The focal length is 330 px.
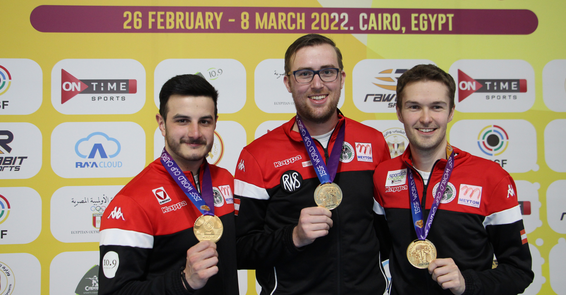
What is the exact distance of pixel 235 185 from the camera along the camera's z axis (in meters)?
1.84

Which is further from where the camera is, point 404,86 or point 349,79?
point 349,79

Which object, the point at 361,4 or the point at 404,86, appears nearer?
the point at 404,86

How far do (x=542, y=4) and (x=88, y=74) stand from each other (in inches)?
172

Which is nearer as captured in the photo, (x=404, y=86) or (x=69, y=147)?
(x=404, y=86)

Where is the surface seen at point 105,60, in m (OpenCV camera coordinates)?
(-1.60, -0.78, 2.98)

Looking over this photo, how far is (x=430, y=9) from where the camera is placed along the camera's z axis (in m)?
3.16

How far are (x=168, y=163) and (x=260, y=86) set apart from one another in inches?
63.1

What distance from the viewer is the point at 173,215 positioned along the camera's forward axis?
1.53m

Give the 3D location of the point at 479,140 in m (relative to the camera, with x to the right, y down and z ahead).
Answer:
(1.87, -0.07, 3.13)

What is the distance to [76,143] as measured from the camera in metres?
2.93

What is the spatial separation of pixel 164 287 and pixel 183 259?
184mm

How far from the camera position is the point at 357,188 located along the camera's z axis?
1.71m

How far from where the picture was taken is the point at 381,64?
10.1ft

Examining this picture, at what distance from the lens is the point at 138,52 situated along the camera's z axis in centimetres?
300

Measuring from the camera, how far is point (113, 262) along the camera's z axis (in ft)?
4.47

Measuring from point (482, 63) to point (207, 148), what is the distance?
9.41 feet

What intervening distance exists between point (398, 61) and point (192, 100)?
2205 mm

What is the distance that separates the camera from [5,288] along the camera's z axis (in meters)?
2.88

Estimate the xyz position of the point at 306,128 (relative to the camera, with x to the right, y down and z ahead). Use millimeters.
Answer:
(125, -104, 1775)

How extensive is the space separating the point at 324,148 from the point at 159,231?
0.92 meters
